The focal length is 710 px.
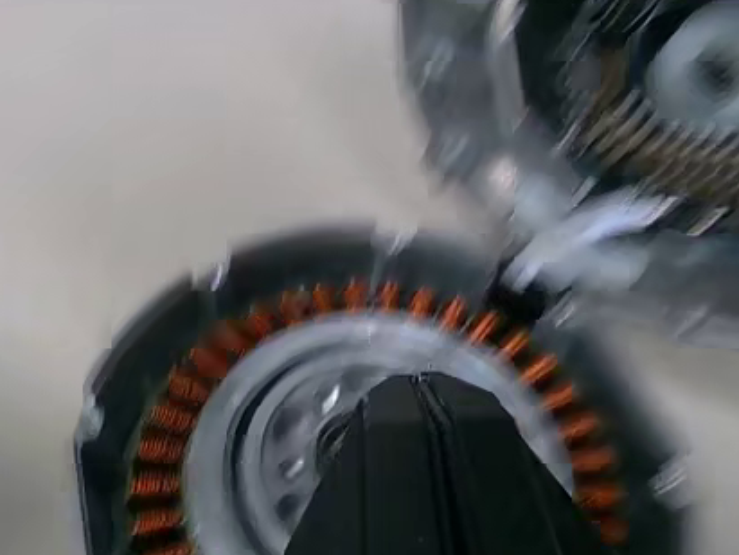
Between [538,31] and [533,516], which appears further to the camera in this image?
[538,31]

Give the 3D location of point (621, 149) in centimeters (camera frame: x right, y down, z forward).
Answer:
(3.8, -1.9, 10.9)

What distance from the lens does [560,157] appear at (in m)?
0.114

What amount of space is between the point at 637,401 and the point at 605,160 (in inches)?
1.53

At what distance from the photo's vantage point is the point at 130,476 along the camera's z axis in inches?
4.13

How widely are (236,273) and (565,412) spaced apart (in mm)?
61

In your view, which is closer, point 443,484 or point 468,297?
point 443,484

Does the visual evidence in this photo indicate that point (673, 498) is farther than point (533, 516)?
Yes

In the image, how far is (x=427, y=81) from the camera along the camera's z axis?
116 mm

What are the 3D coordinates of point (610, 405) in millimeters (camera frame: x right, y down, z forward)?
(40, 21, 118)

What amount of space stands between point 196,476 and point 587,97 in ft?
0.266

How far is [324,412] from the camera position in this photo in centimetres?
11.4

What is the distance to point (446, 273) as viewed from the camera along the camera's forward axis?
0.438 feet

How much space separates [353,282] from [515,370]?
0.108 feet

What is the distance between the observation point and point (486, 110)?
0.376 ft

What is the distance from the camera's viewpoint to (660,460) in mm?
109

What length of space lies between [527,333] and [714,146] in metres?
0.044

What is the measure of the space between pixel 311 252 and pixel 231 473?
0.142ft

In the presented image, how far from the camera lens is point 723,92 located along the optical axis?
0.097 metres

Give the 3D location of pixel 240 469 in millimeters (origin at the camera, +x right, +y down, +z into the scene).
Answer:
(-20, 30, 106)

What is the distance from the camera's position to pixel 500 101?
0.371 feet
